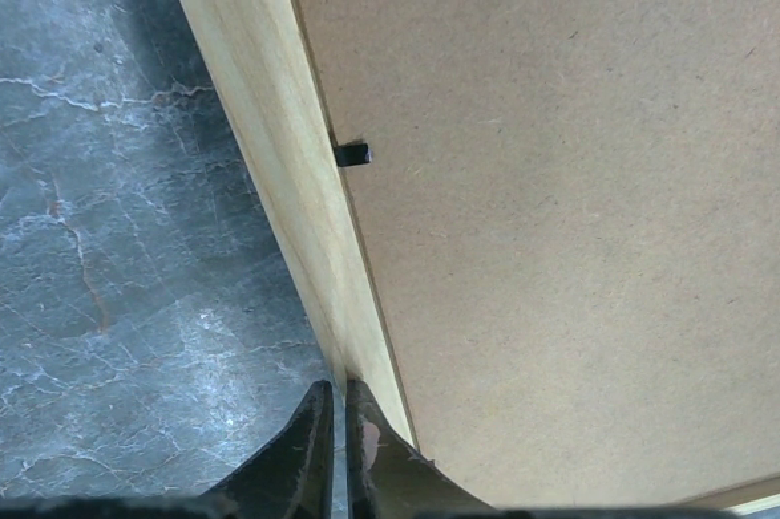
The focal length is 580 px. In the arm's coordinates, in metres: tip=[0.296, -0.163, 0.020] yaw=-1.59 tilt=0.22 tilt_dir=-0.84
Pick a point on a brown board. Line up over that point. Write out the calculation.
Brown board: at (623, 191)
Going straight down, the gripper lands at: (330, 355)
Offset right in the image ≈ 0.069 m
Offset up in the image ≈ 0.046 m
Image right, in the arm's axes = (cos(yaw), sin(yaw)) = (cos(-1.59), sin(-1.59)) = (-0.019, -1.000)
Image up, in the arm's axes = (-sin(yaw), cos(yaw)) = (1.000, -0.019)
Move = offset right × image right + offset up × image up = 0.069 × (-0.019, -1.000) + 0.046 × (1.000, -0.019) = (0.045, -0.070) m
New position = tip + move = (0.296, -0.163) + (0.045, -0.070) = (0.341, -0.233) m
Length of the move = √(0.045² + (-0.070)²) = 0.083 m
Lined up before the move (within 0.02 m)? 0.083 ≥ 0.02, so no
